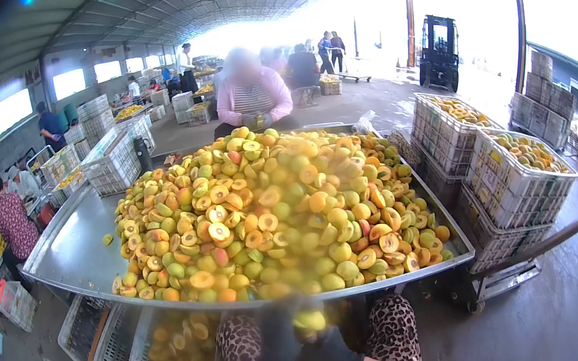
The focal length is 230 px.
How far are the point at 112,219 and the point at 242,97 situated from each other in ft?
4.171

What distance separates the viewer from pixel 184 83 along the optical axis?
4.362m

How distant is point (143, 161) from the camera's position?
128.5cm

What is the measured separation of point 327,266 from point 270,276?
0.168 meters

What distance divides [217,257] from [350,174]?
1.722ft

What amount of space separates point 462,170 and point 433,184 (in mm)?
199

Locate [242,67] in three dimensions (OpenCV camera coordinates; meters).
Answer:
(-0.337, -0.806, 1.446)

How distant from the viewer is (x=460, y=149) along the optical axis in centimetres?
82.1

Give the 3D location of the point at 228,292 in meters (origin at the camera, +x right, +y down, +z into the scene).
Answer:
(-0.174, 0.315, 0.571)

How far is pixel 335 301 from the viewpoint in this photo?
758 mm

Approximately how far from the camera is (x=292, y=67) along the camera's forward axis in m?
3.467

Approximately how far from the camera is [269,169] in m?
0.837

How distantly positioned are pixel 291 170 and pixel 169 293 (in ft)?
1.889

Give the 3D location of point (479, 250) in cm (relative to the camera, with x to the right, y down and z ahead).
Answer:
(80.4, 28.1, 67.1)

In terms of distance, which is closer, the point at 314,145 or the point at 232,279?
the point at 232,279

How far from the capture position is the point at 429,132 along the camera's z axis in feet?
3.529

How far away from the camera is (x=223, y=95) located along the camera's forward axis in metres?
1.496

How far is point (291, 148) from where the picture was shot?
2.707ft

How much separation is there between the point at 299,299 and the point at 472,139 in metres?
1.005
